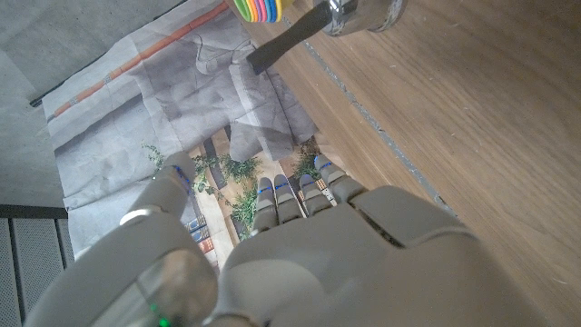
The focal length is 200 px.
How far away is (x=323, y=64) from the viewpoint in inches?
13.43

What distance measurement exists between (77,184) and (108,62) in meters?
0.453

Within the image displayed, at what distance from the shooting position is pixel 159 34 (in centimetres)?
80.3

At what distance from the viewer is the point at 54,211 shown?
1275mm

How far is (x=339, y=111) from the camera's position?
38.5 cm

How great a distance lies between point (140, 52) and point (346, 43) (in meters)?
0.883

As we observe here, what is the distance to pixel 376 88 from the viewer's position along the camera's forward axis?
24.9 cm

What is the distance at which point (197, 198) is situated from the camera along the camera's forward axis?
585 mm

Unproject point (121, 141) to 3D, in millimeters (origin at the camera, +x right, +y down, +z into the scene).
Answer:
(-578, -87, 713)

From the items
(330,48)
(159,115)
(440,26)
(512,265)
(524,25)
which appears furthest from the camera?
(159,115)

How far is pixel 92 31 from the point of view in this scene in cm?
77.5

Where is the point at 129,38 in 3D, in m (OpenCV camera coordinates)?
(-0.630, -0.479, 0.817)

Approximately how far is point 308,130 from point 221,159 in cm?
26.8

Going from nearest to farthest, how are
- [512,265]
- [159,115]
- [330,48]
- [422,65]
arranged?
[422,65], [512,265], [330,48], [159,115]

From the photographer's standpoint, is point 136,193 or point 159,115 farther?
point 159,115

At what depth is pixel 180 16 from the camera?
81.1 centimetres

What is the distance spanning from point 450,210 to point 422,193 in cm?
4.1

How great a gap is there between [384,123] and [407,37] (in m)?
0.116

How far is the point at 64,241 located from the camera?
1.178m

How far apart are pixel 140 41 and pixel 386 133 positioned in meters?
0.981

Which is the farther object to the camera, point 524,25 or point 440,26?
point 440,26

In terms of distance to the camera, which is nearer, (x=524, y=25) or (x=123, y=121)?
(x=524, y=25)

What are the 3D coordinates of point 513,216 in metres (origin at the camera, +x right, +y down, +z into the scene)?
(0.199, 0.039, 0.178)
